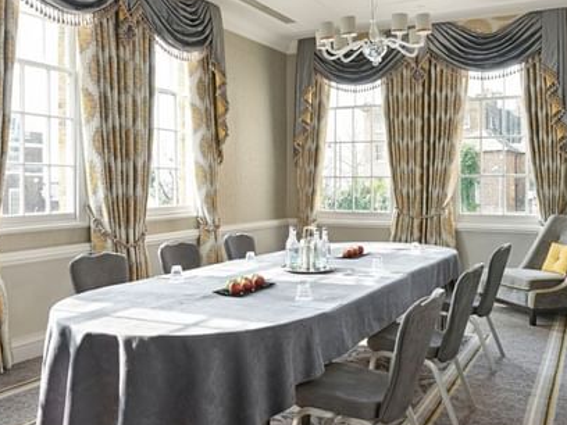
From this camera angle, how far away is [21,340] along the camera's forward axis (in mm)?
4492

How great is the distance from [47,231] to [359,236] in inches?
153

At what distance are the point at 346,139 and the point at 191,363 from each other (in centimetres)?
589

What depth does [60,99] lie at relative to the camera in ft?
16.0

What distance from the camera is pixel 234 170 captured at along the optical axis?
22.8ft

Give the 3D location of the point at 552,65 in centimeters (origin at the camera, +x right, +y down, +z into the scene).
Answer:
(270, -147, 638)

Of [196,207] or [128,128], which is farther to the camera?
[196,207]

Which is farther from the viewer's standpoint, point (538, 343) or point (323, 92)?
point (323, 92)

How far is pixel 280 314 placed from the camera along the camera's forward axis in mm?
2514

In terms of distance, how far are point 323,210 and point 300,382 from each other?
5.40m

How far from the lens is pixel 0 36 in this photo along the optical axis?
4107mm

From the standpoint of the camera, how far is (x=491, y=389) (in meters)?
3.88

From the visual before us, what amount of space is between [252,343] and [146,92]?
3.59 metres

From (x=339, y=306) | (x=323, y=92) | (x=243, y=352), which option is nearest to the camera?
(x=243, y=352)

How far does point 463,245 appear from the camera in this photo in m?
7.04

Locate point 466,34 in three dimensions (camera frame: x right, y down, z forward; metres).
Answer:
(1.94, -1.90, 6.74)

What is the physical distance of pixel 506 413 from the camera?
3.49 m

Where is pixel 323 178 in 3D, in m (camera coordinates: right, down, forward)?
(0.49, -0.42, 7.83)

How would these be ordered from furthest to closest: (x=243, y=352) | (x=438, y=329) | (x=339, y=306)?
(x=438, y=329) > (x=339, y=306) > (x=243, y=352)

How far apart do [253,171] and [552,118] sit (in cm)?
322

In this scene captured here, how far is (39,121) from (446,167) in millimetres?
4158

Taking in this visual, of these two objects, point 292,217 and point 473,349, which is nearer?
point 473,349

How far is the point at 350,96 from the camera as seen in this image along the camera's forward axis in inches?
302
